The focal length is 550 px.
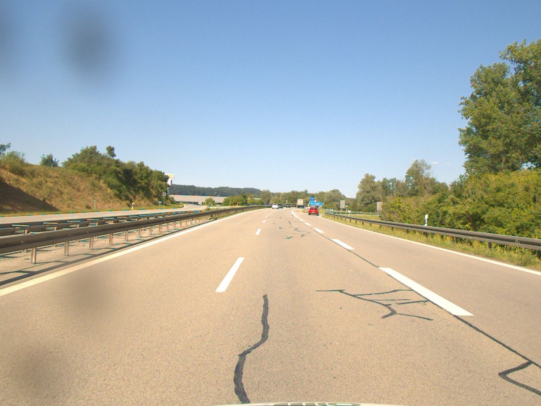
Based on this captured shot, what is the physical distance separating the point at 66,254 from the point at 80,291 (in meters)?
6.05

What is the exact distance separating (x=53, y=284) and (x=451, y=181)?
154ft

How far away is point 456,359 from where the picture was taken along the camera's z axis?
5.50m

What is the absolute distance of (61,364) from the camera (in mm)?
5264

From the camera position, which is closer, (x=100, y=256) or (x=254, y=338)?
(x=254, y=338)

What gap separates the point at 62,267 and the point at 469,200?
39.0 metres

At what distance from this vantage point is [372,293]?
9.54 metres

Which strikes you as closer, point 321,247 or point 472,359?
point 472,359

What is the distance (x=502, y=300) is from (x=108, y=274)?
7724mm

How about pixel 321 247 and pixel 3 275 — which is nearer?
pixel 3 275

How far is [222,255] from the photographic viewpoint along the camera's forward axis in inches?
639

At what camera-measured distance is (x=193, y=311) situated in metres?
7.78

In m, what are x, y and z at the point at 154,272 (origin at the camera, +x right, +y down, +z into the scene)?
(-2.51, 1.44, 11.94)

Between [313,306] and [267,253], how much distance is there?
873cm

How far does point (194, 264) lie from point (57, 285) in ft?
13.5

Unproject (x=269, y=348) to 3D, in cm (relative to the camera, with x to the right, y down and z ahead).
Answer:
(-1, 149, 587)

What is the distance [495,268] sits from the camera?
46.1 feet

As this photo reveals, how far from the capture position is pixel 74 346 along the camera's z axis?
5.90 meters

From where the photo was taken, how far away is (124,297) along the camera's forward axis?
886 cm

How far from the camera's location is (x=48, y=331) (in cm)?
649

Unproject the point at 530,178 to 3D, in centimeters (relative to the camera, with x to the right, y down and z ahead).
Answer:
(2069, -186, 4280)

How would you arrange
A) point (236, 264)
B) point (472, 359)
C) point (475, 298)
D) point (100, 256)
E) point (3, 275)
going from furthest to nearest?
1. point (100, 256)
2. point (236, 264)
3. point (3, 275)
4. point (475, 298)
5. point (472, 359)

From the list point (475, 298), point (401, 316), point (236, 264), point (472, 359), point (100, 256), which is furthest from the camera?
point (100, 256)
